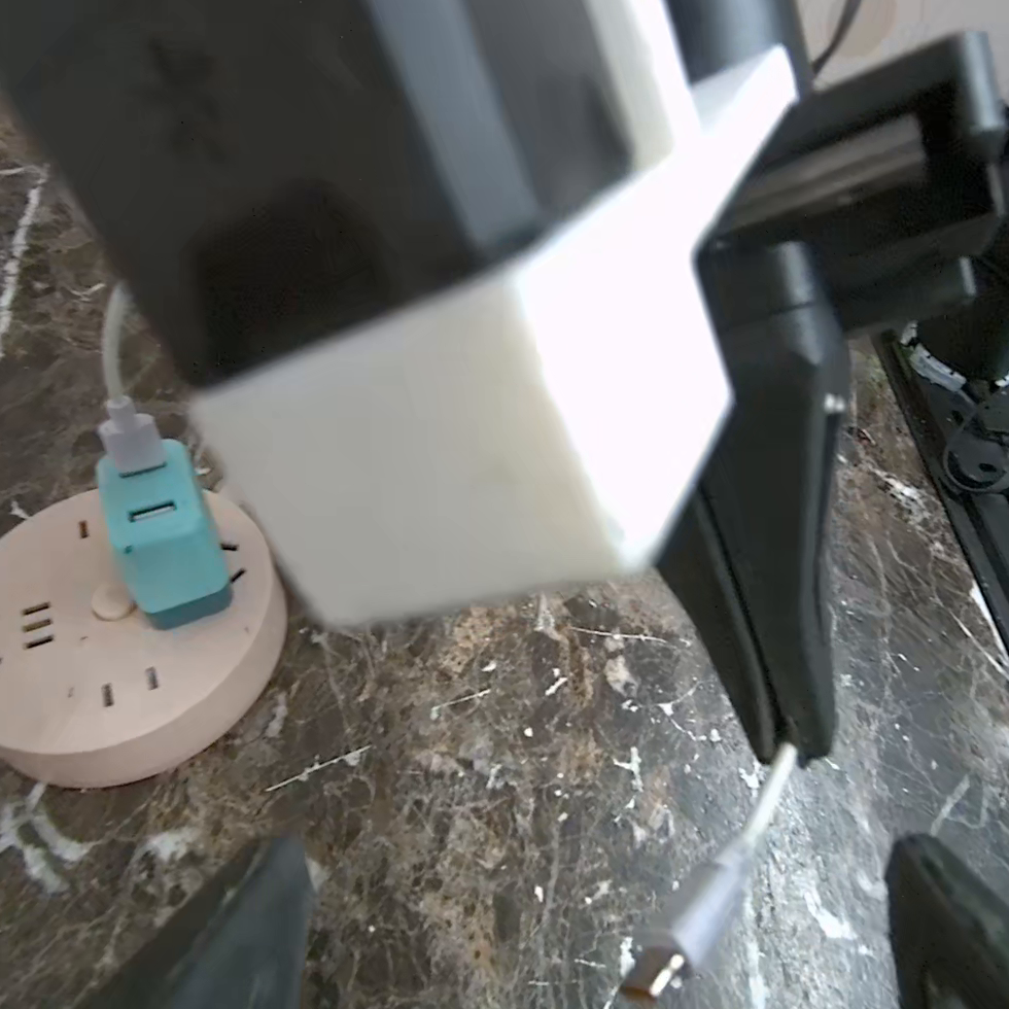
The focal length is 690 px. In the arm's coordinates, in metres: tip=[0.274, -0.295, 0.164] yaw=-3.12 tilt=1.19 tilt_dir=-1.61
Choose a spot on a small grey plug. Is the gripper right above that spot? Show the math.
Small grey plug: pixel (131, 435)
Going straight down, the gripper lands at: (525, 1006)
Error right in the image ~ -0.133 m
Error up in the image ~ 0.123 m
Image right, in the arm's axes = (cos(yaw), sin(yaw)) = (cos(-3.12), sin(-3.12)) = (-1.000, -0.022)
Image up, in the arm's axes = (-sin(yaw), cos(yaw)) = (0.022, -1.000)
Move = error right * image right + error up * image up = -0.133 * (-1.000, -0.022) + 0.123 * (0.022, -1.000) = (0.136, -0.120) m
Goal = tip + move = (0.274, -0.295) + (0.136, -0.120) = (0.410, -0.415) m
Length of the move = sqrt(0.136**2 + (-0.120)**2) = 0.181 m
Lined up (within 0.02 m)? 0.181 >= 0.02, so no
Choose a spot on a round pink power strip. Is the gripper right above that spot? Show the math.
Round pink power strip: pixel (97, 696)
Going straight down, the gripper lands at: (525, 1006)
Error right in the image ~ -0.142 m
Error up in the image ~ 0.071 m
Image right, in the arm's axes = (cos(yaw), sin(yaw)) = (cos(-3.12), sin(-3.12)) = (-1.000, -0.022)
Image up, in the arm's axes = (-sin(yaw), cos(yaw)) = (0.022, -1.000)
Move = error right * image right + error up * image up = -0.142 * (-1.000, -0.022) + 0.071 * (0.022, -1.000) = (0.144, -0.068) m
Goal = tip + move = (0.274, -0.295) + (0.144, -0.068) = (0.418, -0.363) m
Length of the move = sqrt(0.144**2 + (-0.068)**2) = 0.159 m
Lined up (within 0.02 m)? 0.159 >= 0.02, so no
